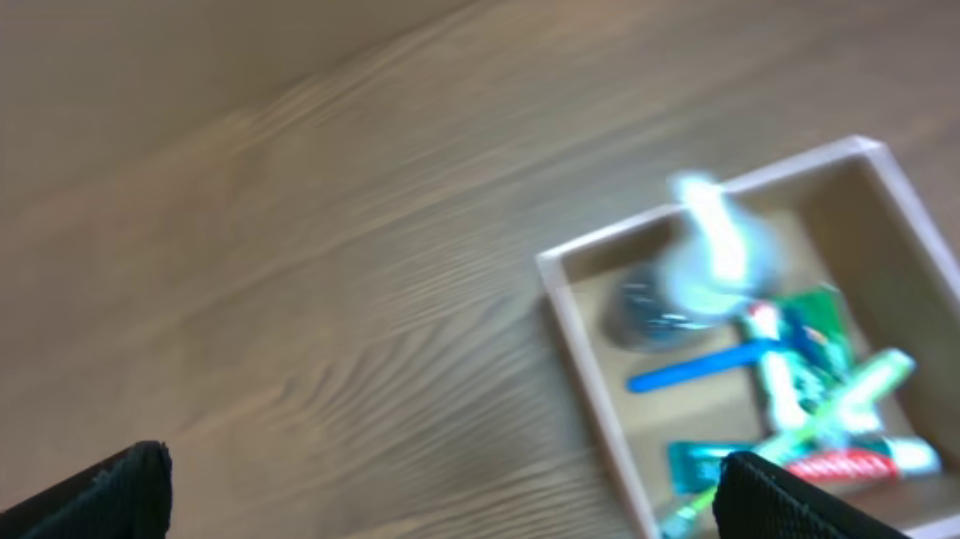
Prompt: Is the container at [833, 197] left or right of the robot hand?
Response: right

Prompt: I'd like the distance from the camera to the container.
Response: 0.341 m

